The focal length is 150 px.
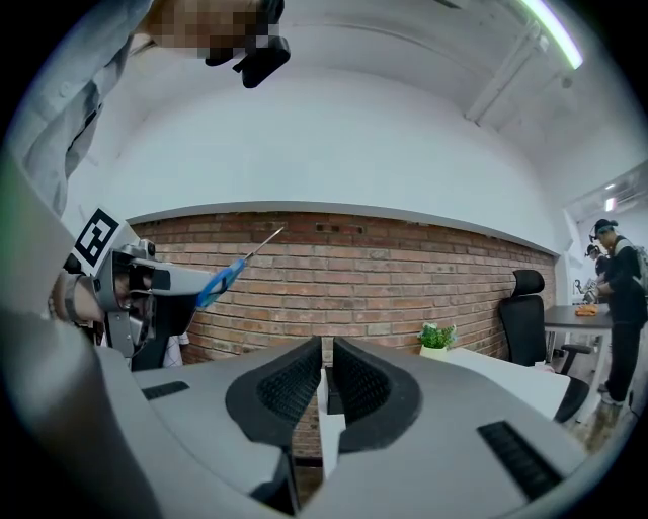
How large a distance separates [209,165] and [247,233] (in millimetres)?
448

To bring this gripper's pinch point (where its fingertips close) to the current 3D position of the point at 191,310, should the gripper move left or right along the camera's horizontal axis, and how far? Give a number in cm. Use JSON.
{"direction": "left", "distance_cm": 16.0}

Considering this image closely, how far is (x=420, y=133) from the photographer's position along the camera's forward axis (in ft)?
2.501

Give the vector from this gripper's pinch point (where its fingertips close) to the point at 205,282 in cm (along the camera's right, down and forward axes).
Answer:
(-12.6, -2.9, 3.6)

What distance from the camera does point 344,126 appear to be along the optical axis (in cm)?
71.7

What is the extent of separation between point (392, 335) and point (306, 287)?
0.471 m

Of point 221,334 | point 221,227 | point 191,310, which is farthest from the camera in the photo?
point 221,227

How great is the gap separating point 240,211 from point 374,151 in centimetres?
75.1

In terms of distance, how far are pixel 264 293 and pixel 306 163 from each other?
0.636 meters

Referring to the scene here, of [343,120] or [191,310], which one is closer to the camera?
[191,310]

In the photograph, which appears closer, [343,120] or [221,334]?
[221,334]

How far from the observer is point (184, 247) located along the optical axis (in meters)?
0.696

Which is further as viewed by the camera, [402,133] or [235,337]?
[402,133]

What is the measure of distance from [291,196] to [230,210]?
0.335m

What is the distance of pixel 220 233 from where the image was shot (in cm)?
71.8

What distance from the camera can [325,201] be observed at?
614mm

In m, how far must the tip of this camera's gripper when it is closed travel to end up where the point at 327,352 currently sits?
0.642

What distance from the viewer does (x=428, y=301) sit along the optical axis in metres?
0.700

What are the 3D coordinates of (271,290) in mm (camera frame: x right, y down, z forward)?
(-249, 136, 678)

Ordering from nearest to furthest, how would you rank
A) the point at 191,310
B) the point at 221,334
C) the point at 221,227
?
1. the point at 191,310
2. the point at 221,334
3. the point at 221,227

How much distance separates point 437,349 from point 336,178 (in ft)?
2.937

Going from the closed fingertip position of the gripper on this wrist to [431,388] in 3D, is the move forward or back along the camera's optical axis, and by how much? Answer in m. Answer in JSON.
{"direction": "back", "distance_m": 0.066}

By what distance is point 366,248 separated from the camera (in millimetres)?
735

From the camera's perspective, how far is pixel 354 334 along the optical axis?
2.155 feet

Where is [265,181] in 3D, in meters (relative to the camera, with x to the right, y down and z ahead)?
(-0.270, -0.354, 0.619)

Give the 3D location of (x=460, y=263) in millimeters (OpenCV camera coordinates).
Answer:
(808, 13, 752)

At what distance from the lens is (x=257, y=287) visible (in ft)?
2.223
